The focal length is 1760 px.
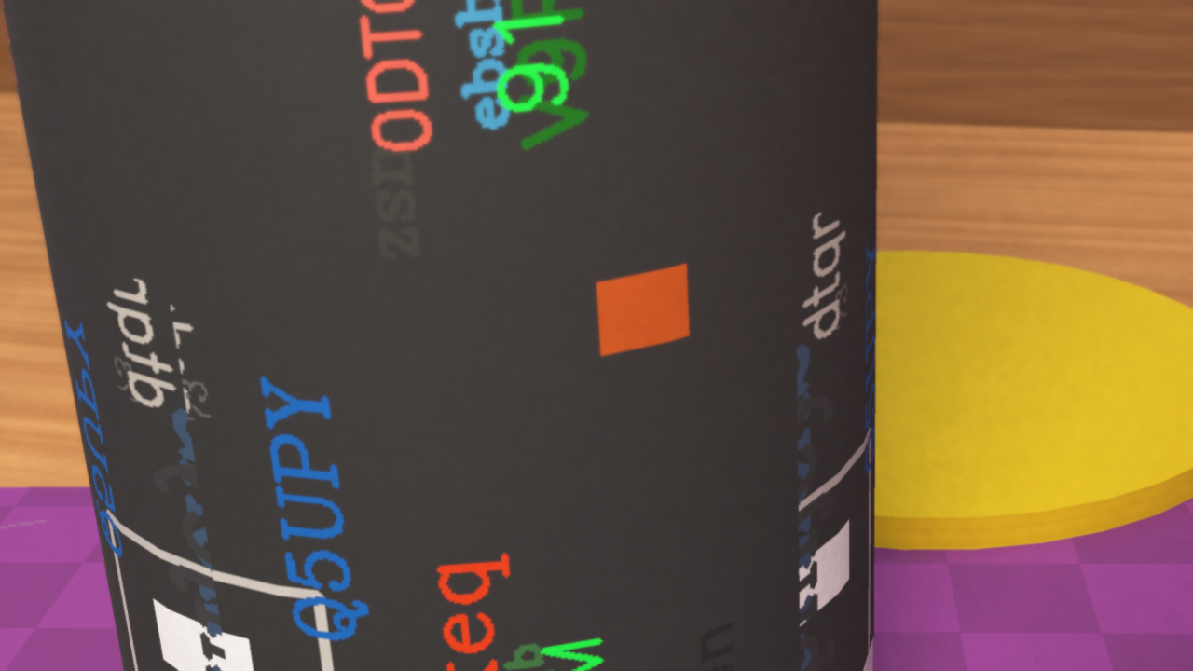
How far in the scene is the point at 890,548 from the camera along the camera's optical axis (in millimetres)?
196

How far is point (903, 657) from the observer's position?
6.93 inches

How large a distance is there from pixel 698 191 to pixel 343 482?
0.03 meters

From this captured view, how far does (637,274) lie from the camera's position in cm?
11.5

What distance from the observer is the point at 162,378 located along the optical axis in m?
0.12

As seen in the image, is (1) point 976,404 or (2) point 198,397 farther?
(1) point 976,404

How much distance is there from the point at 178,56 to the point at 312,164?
0.036 ft

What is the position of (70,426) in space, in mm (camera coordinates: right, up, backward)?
(-72, -12, -240)

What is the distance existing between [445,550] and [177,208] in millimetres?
29

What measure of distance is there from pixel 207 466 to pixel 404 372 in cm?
1.8

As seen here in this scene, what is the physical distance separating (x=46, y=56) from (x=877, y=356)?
0.463 feet

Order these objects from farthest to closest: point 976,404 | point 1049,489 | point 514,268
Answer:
point 976,404, point 1049,489, point 514,268

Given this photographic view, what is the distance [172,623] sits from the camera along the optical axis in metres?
0.13

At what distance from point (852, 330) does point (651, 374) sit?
22 millimetres

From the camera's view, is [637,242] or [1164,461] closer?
[637,242]

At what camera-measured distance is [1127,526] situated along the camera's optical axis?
19.8cm

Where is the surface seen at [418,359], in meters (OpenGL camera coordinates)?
(-0.012, -0.002, -0.114)

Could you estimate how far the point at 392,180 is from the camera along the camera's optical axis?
109 millimetres

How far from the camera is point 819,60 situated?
12.0 cm

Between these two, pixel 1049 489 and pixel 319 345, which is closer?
pixel 319 345

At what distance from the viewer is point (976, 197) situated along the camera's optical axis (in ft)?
1.02

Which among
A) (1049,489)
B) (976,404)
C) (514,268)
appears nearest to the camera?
(514,268)

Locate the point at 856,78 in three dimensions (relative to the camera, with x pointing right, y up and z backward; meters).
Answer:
(0.019, 0.018, -0.126)
